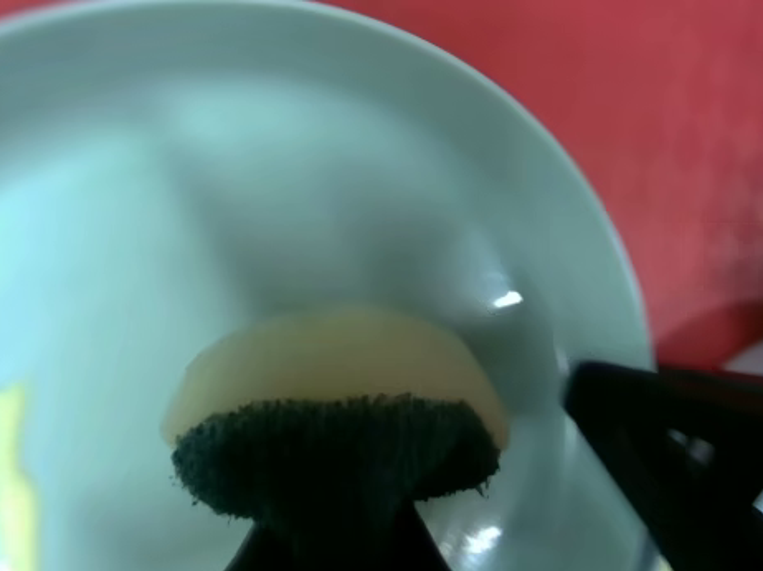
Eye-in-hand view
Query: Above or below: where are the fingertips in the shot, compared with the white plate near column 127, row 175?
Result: below
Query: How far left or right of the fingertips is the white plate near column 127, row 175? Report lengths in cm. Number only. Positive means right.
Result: -3.9
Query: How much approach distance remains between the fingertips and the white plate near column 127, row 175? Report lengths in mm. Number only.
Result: 27
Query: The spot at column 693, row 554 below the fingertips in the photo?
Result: yes
